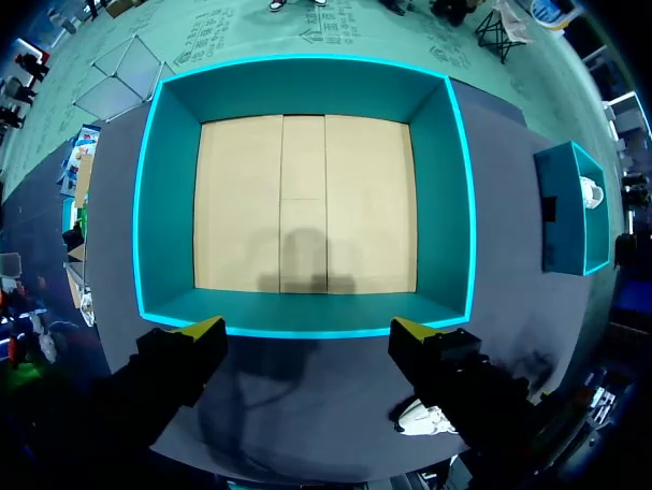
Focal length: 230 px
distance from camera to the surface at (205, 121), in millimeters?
305 mm

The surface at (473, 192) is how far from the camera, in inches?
8.1 in

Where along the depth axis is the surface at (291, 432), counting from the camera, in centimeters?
34.6 cm

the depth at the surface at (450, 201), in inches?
9.5 in

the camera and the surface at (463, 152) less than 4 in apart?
no

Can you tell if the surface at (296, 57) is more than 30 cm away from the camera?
no

